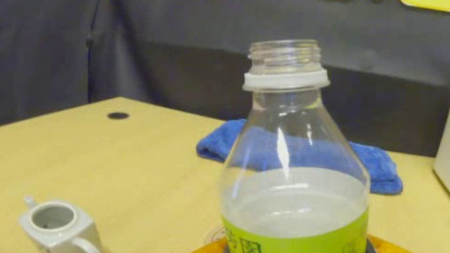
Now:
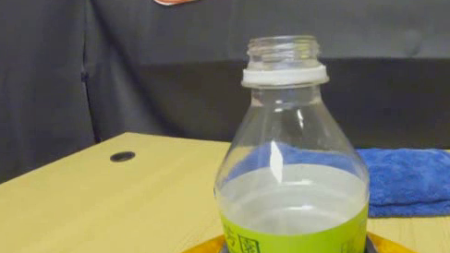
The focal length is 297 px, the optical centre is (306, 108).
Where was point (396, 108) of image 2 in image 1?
[346, 109]
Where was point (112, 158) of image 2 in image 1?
[108, 116]
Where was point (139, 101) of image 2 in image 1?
[134, 70]
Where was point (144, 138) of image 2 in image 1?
[139, 104]
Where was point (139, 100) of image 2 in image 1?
[135, 70]
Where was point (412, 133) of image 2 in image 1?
[355, 131]
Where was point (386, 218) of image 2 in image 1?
hidden
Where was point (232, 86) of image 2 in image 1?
[219, 72]
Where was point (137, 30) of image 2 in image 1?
[146, 11]
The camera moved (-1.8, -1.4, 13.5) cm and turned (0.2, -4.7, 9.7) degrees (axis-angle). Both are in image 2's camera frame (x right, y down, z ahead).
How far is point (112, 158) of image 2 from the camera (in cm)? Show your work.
Match in image 1: (108, 116)
Lens distortion: too large to triangulate
Estimated depth ≈ 54.2 cm
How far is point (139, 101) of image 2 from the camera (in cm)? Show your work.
Match in image 1: (134, 70)
Lens distortion: too large to triangulate
Estimated depth ≈ 76.7 cm
